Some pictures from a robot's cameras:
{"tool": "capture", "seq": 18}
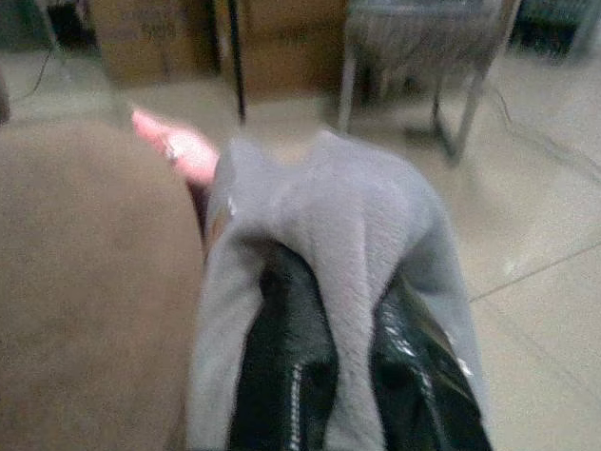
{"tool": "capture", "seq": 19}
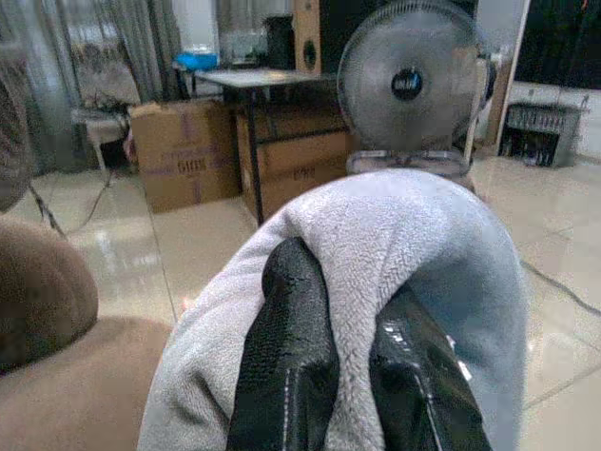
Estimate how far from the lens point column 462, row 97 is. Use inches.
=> around 48.2 in
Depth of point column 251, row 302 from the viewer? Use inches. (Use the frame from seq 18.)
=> around 4.0 in
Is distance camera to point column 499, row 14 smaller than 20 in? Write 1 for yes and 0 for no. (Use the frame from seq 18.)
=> 0
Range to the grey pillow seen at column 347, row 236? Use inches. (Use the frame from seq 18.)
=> around 2.6 in
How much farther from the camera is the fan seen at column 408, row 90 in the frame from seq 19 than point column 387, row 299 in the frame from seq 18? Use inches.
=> 43.9 in
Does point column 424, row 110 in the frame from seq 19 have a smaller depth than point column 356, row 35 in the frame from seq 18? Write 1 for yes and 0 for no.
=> 0
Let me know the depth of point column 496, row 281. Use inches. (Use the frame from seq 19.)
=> around 3.9 in
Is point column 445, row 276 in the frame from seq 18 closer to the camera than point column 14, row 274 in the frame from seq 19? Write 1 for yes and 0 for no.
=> 1
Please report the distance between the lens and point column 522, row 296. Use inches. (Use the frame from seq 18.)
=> around 31.2 in
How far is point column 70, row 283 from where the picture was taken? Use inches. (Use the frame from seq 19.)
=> around 27.6 in
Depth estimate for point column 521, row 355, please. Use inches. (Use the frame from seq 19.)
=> around 4.3 in
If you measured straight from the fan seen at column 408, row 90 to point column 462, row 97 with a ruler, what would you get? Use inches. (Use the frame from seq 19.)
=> around 7.5 in
